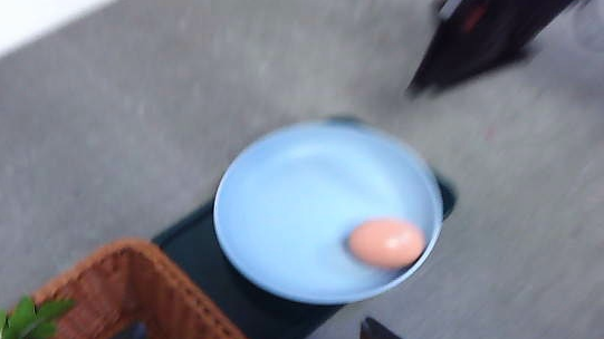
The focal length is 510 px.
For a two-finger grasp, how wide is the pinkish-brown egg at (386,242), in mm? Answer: 47 millimeters.
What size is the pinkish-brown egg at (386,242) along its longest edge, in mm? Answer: 66 millimeters.
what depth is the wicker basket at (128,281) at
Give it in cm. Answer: 43.2 centimeters.
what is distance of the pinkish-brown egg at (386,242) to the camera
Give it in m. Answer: 0.442 meters.
